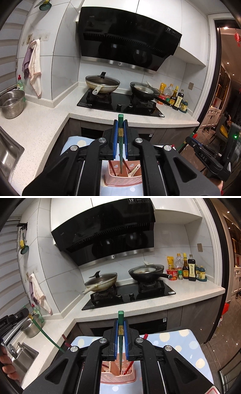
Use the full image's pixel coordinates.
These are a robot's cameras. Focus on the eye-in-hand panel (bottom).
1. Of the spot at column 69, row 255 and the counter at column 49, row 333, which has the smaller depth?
counter at column 49, row 333
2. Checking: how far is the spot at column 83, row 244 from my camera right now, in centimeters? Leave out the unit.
75.0
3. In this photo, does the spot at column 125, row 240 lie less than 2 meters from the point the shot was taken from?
yes
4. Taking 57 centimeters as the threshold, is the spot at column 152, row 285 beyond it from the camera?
yes
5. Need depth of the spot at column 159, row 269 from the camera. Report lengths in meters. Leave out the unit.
0.690
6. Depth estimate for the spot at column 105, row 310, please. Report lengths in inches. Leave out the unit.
25.7
